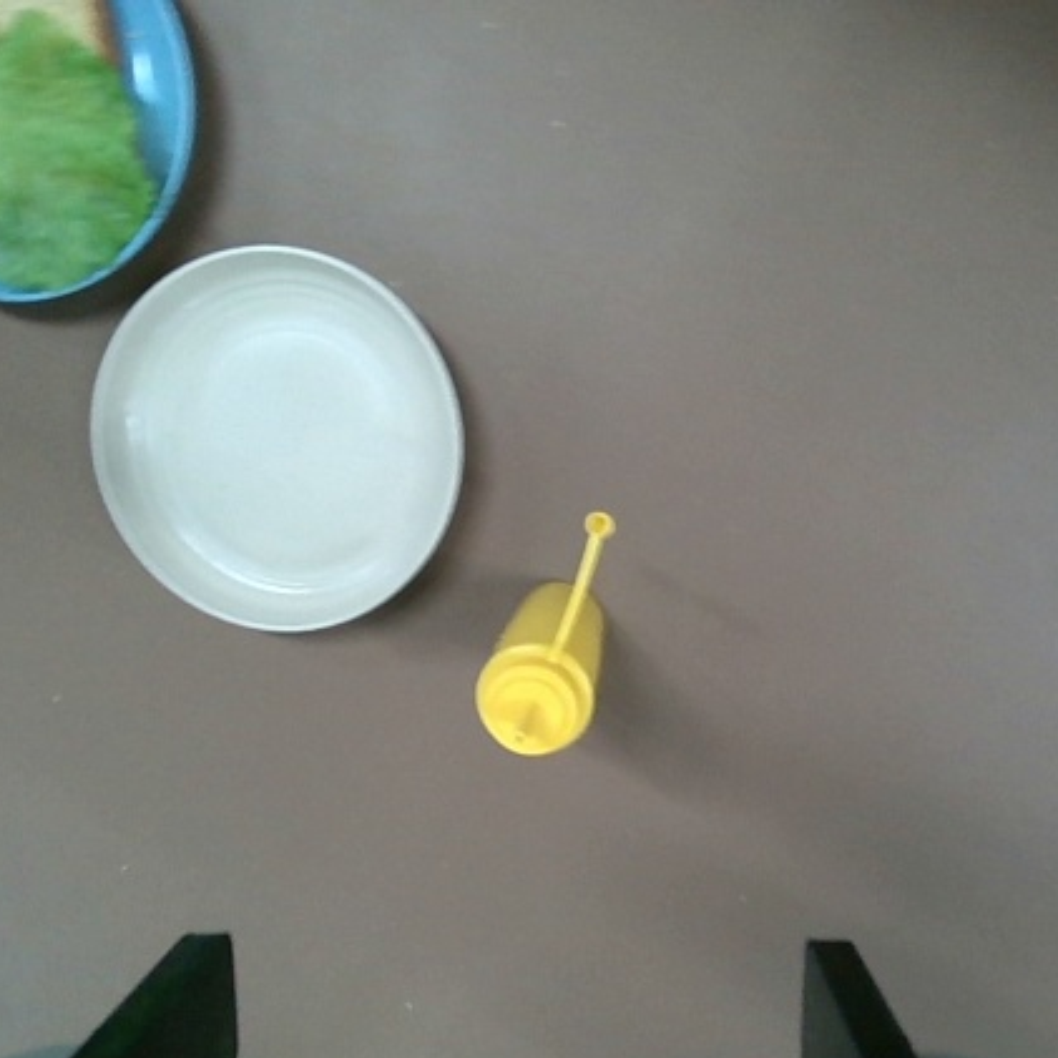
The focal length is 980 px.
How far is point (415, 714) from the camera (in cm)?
55.3
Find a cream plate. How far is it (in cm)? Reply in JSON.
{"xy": [275, 433], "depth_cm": 52.3}
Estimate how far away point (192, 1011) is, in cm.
13.3
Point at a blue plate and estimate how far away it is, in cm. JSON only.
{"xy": [152, 49], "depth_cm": 48.3}
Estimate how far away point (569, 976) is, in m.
0.576
